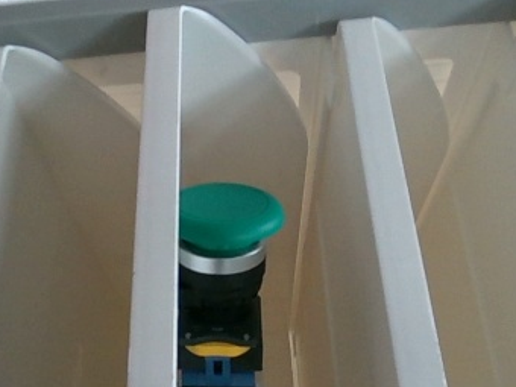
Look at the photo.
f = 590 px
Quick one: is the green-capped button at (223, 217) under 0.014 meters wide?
No.
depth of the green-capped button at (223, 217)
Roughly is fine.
7 inches.
